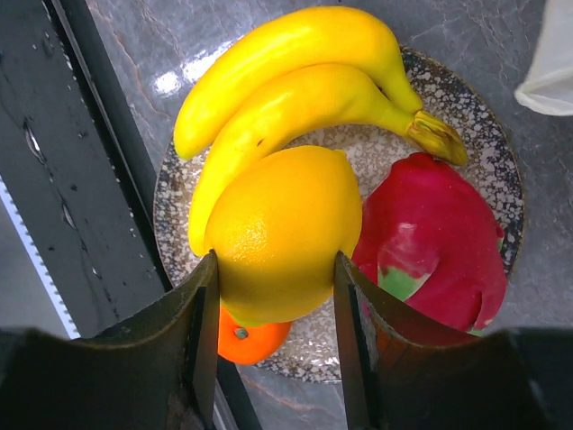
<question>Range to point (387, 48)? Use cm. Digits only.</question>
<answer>19.5</answer>
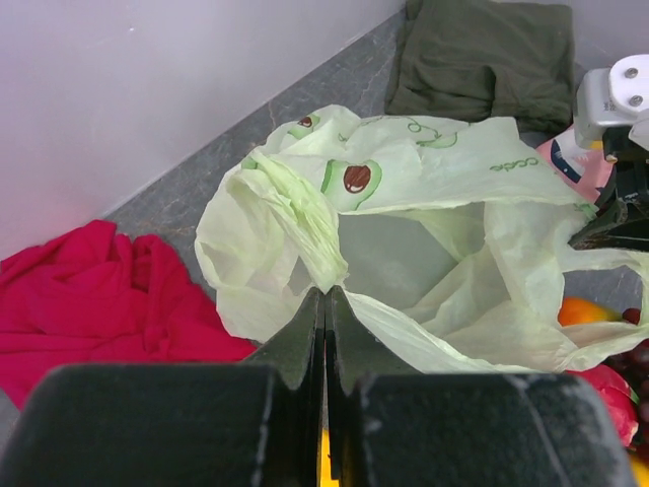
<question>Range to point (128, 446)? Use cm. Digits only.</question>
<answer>3.0</answer>
